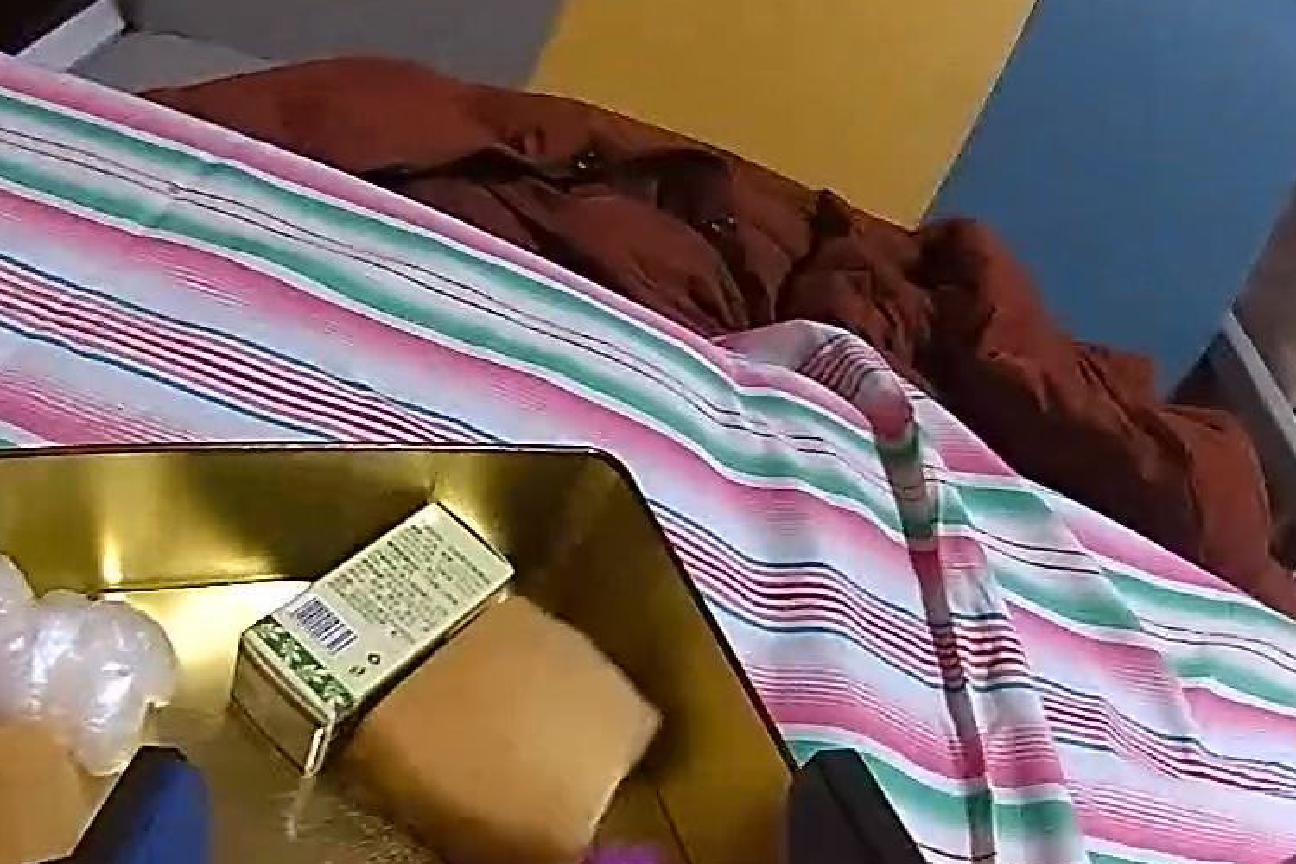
Operator: For someone being photographed and looking back at this camera, is the green-and-yellow box at pixel (374, 645) on their right or left?
Robot: right
Operator: If the green-and-yellow box at pixel (374, 645) were slid straight up to the top edge of the photo, would it still be in the left half?
Robot: yes
